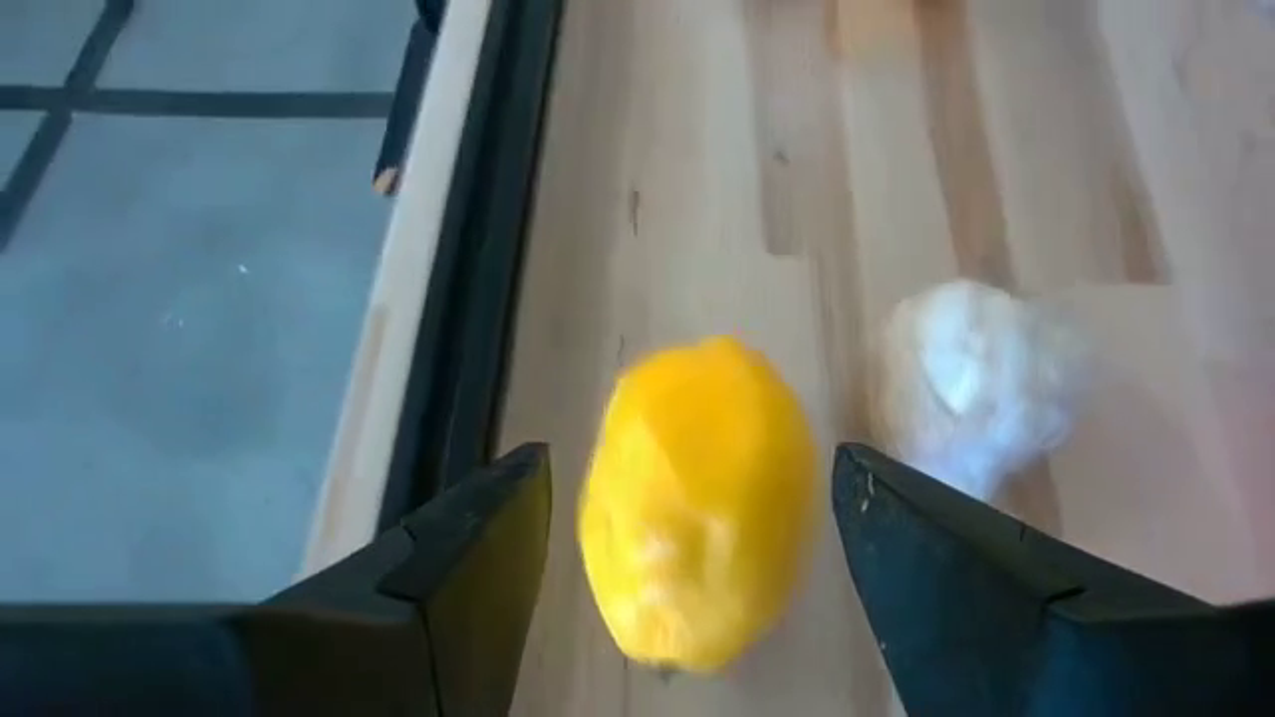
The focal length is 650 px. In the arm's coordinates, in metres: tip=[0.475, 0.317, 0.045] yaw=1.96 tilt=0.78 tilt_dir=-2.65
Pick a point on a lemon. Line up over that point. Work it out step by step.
Lemon: at (698, 500)
Spot straight below the gripper: (702, 484)
Error right in the picture ≈ 0.000 m
Error up in the picture ≈ -0.003 m
Picture right, in the arm's axes = (cos(yaw), sin(yaw)) = (cos(1.96), sin(1.96)) = (-0.379, 0.925)
Picture up, in the arm's axes = (-sin(yaw), cos(yaw)) = (-0.925, -0.379)
Move = error right × picture right + error up × picture up = 0.000 × (-0.379, 0.925) + (-0.003) × (-0.925, -0.379) = (0.003, 0.001) m
New position = tip + move = (0.475, 0.317) + (0.003, 0.001) = (0.478, 0.318) m
Distance to move = √(0.003² + 0.001²) = 0.003 m
Lined up already (within 0.02 m)? 0.003 < 0.02, so yes
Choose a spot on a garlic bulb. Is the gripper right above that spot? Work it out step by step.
Garlic bulb: at (977, 379)
Spot straight below the gripper: (702, 484)
Error right in the picture ≈ 0.057 m
Error up in the picture ≈ 0.023 m
Picture right, in the arm's axes = (cos(yaw), sin(yaw)) = (cos(1.96), sin(1.96)) = (-0.379, 0.925)
Picture up, in the arm's axes = (-sin(yaw), cos(yaw)) = (-0.925, -0.379)
Move = error right × picture right + error up × picture up = 0.057 × (-0.379, 0.925) + 0.023 × (-0.925, -0.379) = (-0.043, 0.044) m
New position = tip + move = (0.475, 0.317) + (-0.043, 0.044) = (0.432, 0.361) m
Distance to move = √((-0.043)² + 0.044²) = 0.062 m
Lined up (within 0.02 m)? 0.062 ≥ 0.02, so no
